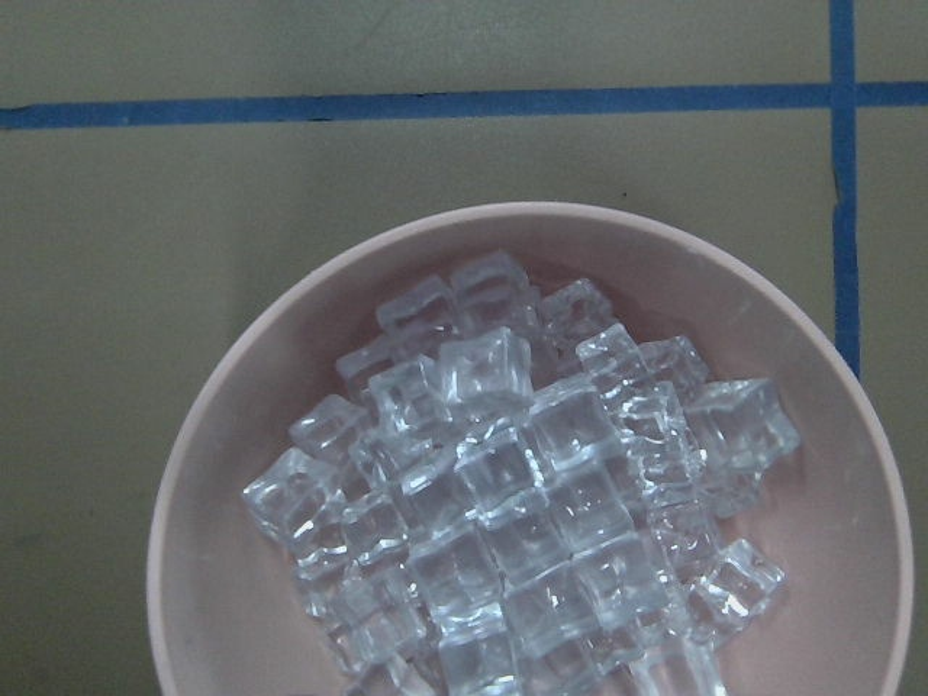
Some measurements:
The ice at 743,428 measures 2.7 centimetres across.
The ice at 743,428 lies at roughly 20.8 centimetres from the camera.
